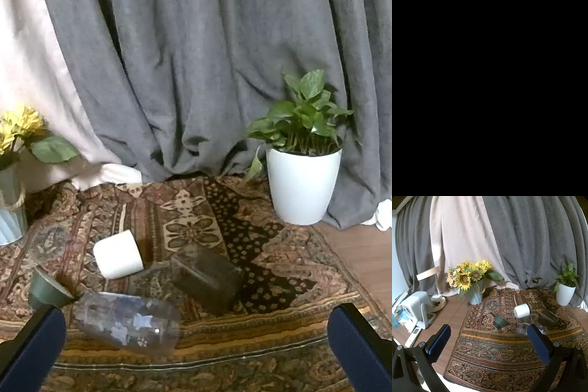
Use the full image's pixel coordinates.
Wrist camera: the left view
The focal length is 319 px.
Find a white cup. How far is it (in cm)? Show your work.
Location: (118, 255)
Opposite edges: (110, 237), (124, 276)
Span in the image = √((124 - 110)² + (276 - 237)²) = 41 px
Real span ≈ 6.5 cm
Depth = focal length · real span / span in the image = 319 · 6.5 / 41 = 50.6 cm
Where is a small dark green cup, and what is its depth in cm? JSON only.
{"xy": [49, 289], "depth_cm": 40.4}
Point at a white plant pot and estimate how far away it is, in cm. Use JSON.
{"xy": [303, 188], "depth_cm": 52.9}
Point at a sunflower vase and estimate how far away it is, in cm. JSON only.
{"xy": [1, 211], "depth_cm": 54.9}
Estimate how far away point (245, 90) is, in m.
0.625
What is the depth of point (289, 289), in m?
0.446
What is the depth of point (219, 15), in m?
0.466
